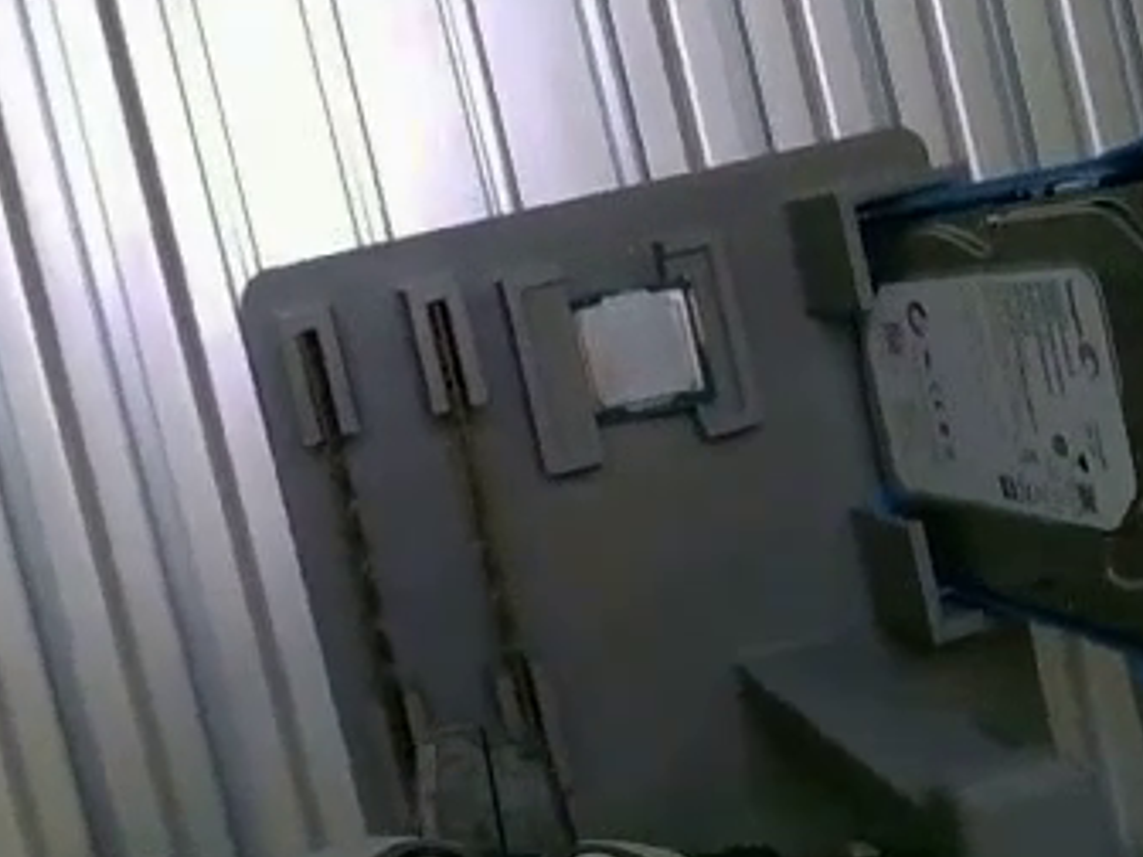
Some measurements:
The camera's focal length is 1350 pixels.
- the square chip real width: 0.031 meters
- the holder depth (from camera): 0.390 meters
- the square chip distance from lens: 0.382 meters
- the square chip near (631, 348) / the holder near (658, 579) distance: 0.068 meters
